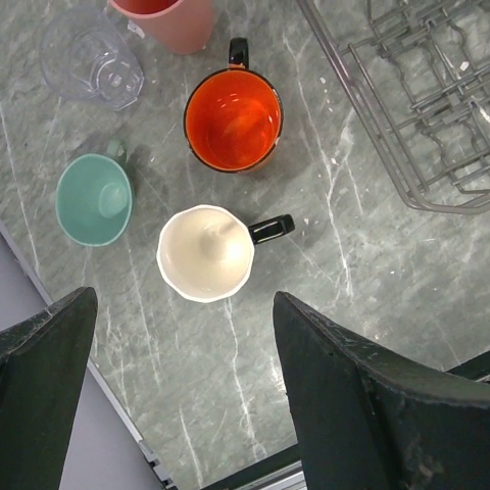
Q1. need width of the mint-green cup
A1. 8.4cm

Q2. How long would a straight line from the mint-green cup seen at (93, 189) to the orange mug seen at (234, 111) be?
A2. 17.8cm

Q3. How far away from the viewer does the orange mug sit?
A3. 41.7cm

